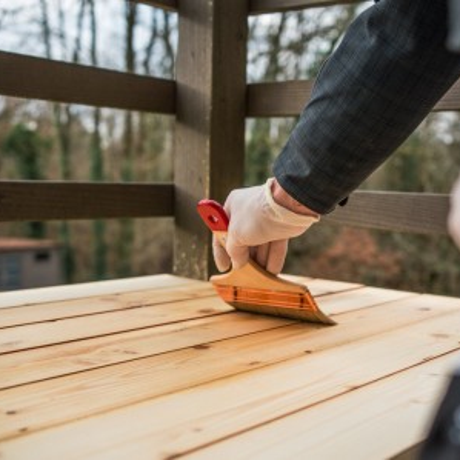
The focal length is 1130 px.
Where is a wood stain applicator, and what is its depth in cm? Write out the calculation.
Position in the image: (259, 282)
Opposite edges: (197, 211), (334, 323)
Apparent span = √((334 - 197)² + (323 - 211)²) = 177 px
Actual span ≈ 24.9 cm
Depth = focal length × actual span / apparent span = 1130 × 24.9 / 177 = 159.0 cm
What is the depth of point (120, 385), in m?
1.31
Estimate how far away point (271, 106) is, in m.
1.99
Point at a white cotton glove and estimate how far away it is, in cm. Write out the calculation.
Position in the image: (259, 230)
Opposite edges: (217, 266), (285, 208)
Apparent span = √((285 - 217)² + (266 - 208)²) = 89 px
Actual span ≈ 11.5 cm
Depth = focal length × actual span / apparent span = 1130 × 11.5 / 89 = 146.0 cm
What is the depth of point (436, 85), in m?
1.28
